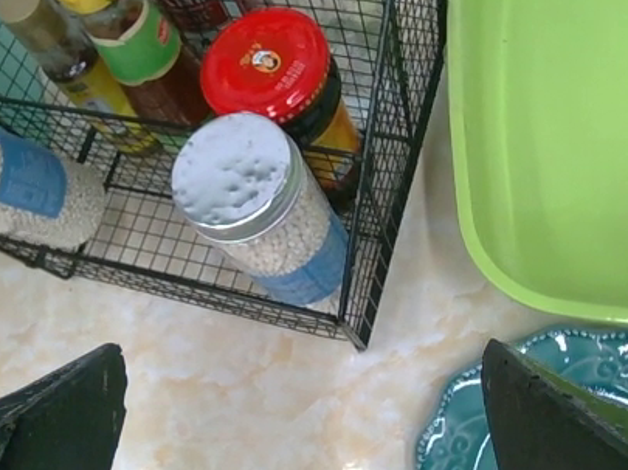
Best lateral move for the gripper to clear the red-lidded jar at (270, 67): right.
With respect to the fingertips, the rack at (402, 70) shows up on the right side of the frame.
